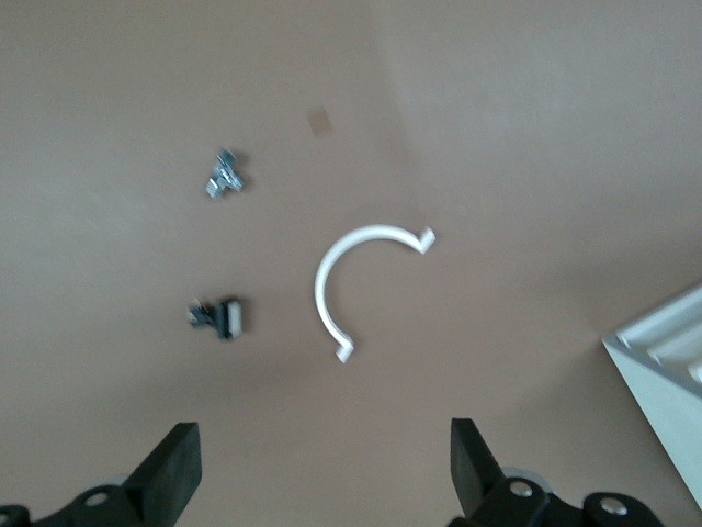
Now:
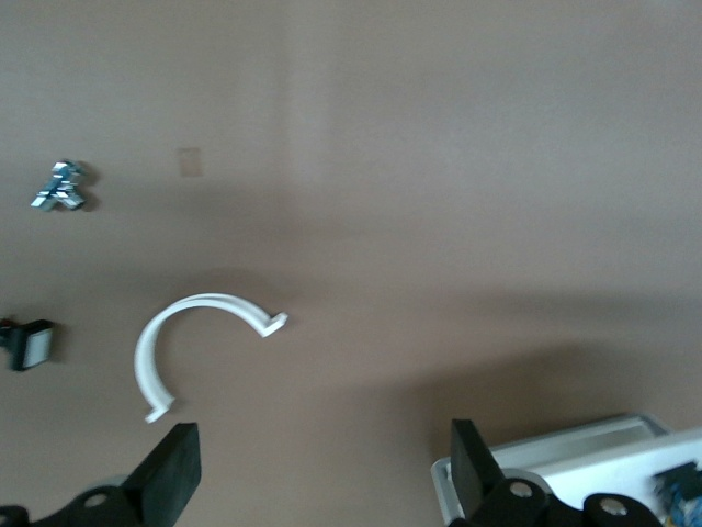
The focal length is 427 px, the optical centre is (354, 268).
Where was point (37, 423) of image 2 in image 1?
[246, 391]
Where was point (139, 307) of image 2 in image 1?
[307, 261]
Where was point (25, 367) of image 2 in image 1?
[231, 332]
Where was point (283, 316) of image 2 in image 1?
[429, 231]
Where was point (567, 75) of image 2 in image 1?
out of view
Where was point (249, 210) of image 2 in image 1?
[378, 145]
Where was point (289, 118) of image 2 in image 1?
[390, 57]
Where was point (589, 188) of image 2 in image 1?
[674, 26]
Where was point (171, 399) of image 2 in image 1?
[352, 337]
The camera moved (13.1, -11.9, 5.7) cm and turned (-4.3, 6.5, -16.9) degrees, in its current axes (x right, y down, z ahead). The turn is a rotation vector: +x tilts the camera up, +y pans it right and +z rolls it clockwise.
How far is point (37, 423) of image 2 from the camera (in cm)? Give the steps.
Match in image 1: (246, 391)
Lens distortion: small
Corrected for the turn = (246, 391) rotated by (4.3, -6.5, 16.9) degrees = (168, 317)
Disparity in x = 168 - 37 = 131 px
Pixels from centre = 168 - 354 = -186 px
Depth = (focal length × move right - pixels from centre × move ahead) / disparity = (427 × 13.1 - (-186) × 5.7) / 131 = (5593.7 - (-1060.2)) / 131 = 6653.9 / 131 = 50.8 cm
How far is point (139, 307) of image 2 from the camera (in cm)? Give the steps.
Match in image 1: (307, 261)
Lens distortion: small
Corrected for the turn = (307, 261) rotated by (4.3, -6.5, 16.9) degrees = (266, 208)
Disparity in x = 266 - 139 = 127 px
Pixels from centre = 266 - 354 = -88 px
Depth = (focal length × move right - pixels from centre × move ahead) / disparity = (427 × 13.1 - (-88) × 5.7) / 127 = (5593.7 - (-501.6)) / 127 = 6095.3 / 127 = 48.0 cm
